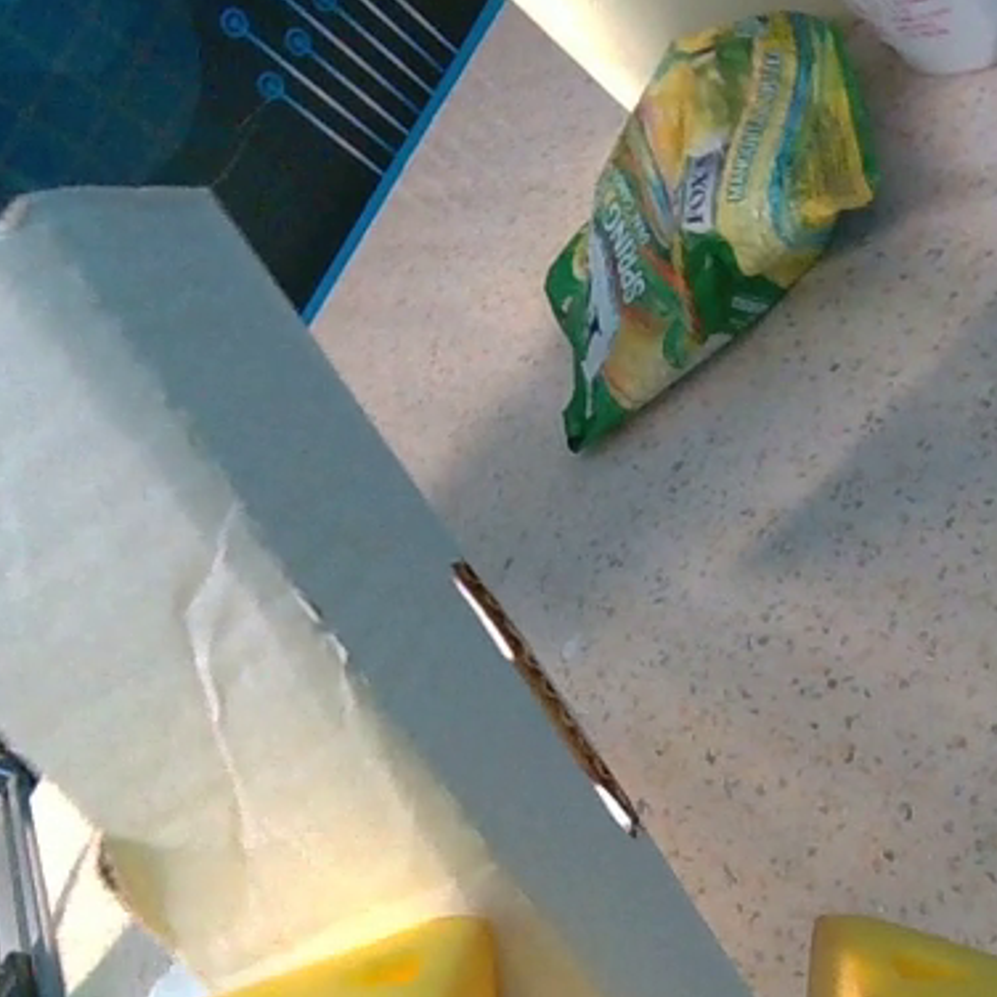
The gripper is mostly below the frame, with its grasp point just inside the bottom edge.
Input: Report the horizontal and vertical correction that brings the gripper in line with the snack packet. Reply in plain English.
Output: Just 29 mm right and 49 mm up.
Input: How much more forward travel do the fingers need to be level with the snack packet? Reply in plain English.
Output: That'd be 269 mm.
